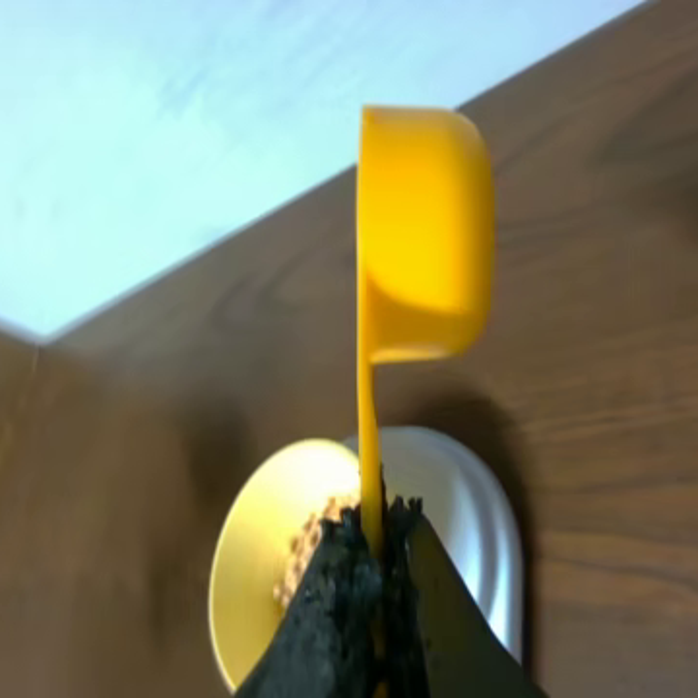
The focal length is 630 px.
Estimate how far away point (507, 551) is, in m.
0.285
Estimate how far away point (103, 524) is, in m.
0.616
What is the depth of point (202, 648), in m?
0.436
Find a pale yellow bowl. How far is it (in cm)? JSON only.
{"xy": [309, 474], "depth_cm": 32.1}
